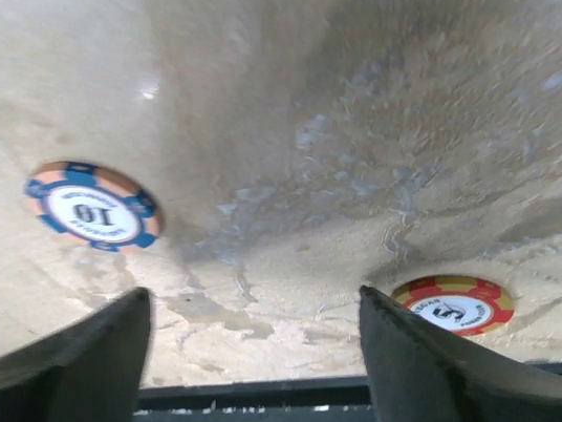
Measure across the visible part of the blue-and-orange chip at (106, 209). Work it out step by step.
Actual size ≈ 3.9 cm
Opposite edges: (32, 177), (159, 233)
Size in the image = √((159 − 32)² + (233 − 177)²) = 139 px
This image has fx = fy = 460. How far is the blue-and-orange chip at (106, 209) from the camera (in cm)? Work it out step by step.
Depth = focal length × actual size / size in the image = 460 × 3.9 / 139 = 12.9 cm
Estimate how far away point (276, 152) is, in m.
0.11
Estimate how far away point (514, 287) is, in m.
0.14
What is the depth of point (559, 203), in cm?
10.8
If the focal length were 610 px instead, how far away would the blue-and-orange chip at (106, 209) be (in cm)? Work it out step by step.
Depth = focal length × actual size / size in the image = 610 × 3.9 / 139 = 17.1 cm
